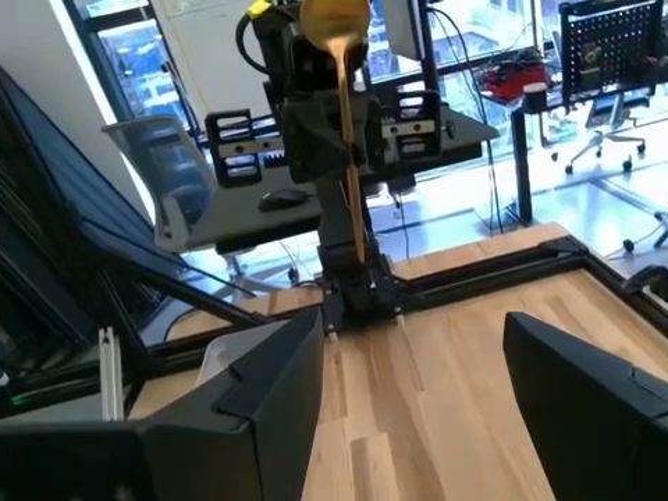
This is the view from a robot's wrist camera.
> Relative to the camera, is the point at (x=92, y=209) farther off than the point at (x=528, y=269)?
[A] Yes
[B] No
[A]
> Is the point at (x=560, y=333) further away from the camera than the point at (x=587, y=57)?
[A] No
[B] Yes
[A]
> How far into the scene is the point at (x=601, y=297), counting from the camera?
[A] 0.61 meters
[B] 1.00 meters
[A]
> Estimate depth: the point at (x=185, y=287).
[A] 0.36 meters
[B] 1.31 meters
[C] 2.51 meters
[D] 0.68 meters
[D]
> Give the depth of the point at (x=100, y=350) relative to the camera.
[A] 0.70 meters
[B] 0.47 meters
[A]
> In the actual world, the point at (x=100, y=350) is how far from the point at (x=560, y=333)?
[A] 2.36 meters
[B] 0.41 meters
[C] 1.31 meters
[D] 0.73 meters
[D]
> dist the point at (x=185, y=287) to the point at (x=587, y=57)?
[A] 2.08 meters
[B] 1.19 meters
[A]
